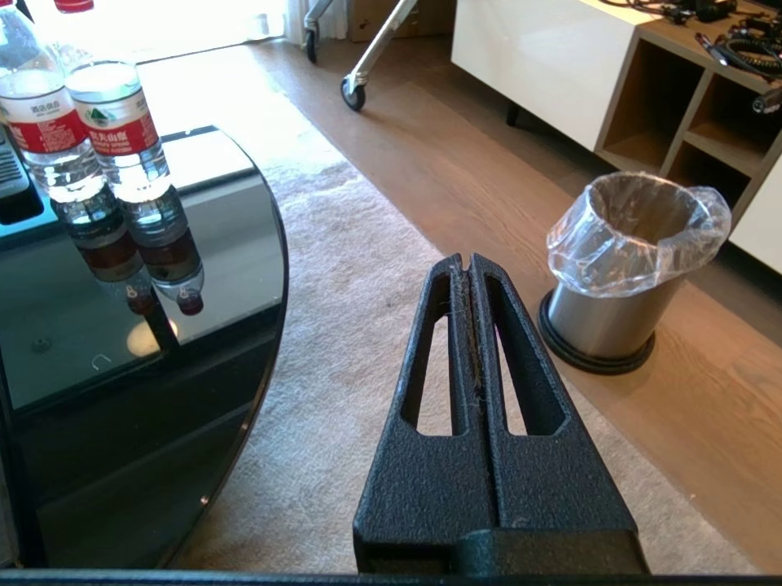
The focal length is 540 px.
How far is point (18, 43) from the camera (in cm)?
44.2
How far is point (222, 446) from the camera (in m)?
0.35
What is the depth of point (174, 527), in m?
0.32
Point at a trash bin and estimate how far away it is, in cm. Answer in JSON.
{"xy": [612, 253], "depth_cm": 78.8}
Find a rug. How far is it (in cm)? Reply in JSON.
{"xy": [276, 526], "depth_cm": 78.5}
